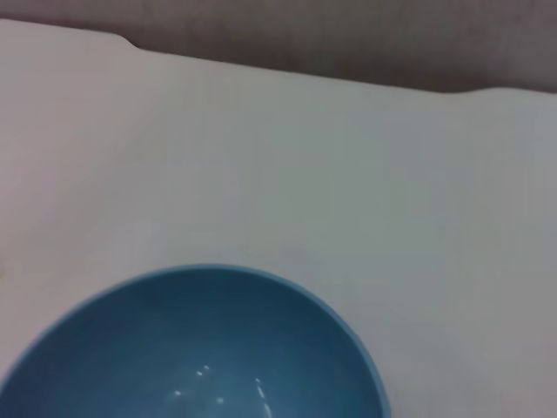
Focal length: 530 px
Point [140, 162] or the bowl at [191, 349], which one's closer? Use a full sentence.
The nearer to the camera, of the bowl at [191, 349] and point [140, 162], is the bowl at [191, 349].
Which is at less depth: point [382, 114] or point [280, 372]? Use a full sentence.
Of point [280, 372] and point [382, 114], the one nearer the lens is point [280, 372].
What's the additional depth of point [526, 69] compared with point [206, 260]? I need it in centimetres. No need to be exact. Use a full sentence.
In this image, point [526, 69] is behind point [206, 260] by roughly 14 centimetres.
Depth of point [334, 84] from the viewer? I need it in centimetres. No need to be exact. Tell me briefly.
Looking through the camera, point [334, 84] is about 51 centimetres away.
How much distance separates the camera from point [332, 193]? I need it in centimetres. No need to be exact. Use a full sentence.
As far as I can tell, point [332, 193] is 39 centimetres from the camera.
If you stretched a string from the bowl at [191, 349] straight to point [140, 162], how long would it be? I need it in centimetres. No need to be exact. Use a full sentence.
In the real scene, the bowl at [191, 349] and point [140, 162] are separated by 21 centimetres, point to point.
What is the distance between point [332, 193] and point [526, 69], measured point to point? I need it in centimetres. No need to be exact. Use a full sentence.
Taking depth into account, point [332, 193] and point [526, 69] are 24 centimetres apart.
